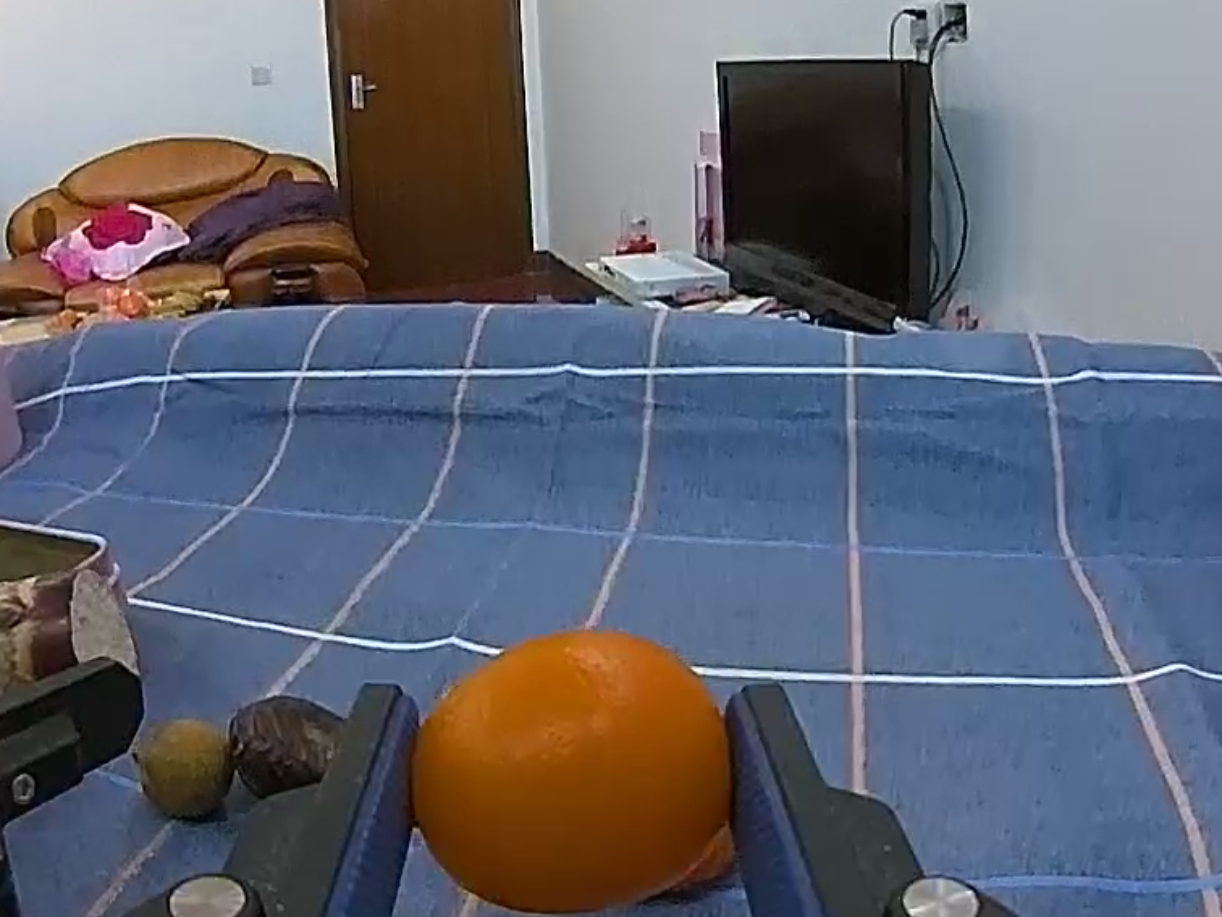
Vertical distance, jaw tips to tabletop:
9 cm
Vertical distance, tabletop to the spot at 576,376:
4 cm
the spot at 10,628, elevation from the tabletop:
9 cm
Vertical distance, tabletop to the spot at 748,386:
4 cm
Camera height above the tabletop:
17 cm
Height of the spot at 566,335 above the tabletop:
5 cm
